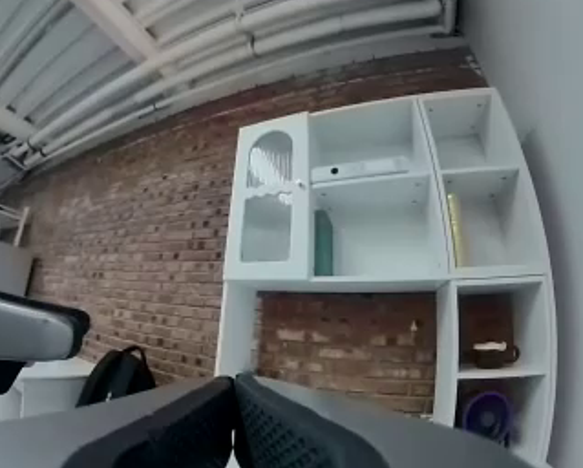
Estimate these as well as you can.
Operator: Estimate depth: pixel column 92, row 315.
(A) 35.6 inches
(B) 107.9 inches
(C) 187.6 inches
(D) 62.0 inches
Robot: D
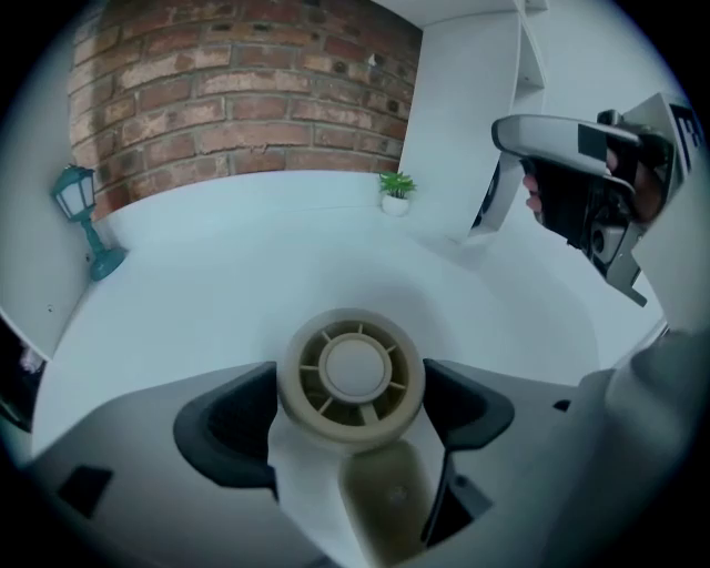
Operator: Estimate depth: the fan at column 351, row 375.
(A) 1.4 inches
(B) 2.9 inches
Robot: B
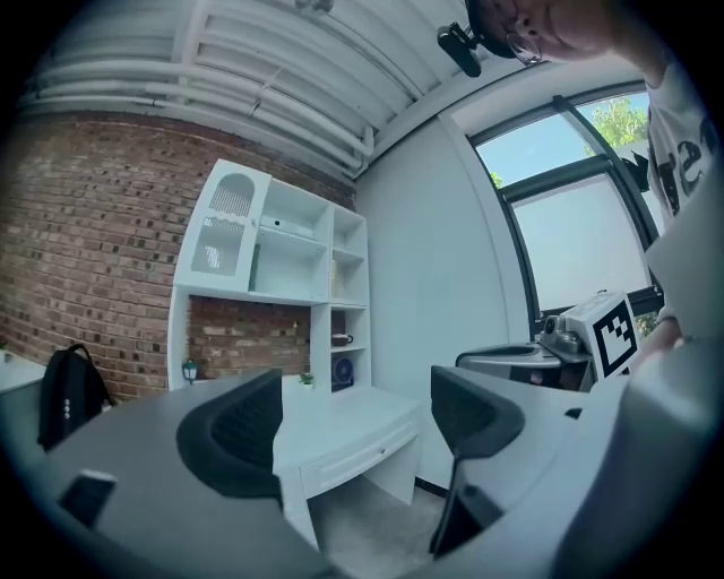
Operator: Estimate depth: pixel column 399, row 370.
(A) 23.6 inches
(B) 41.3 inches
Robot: B
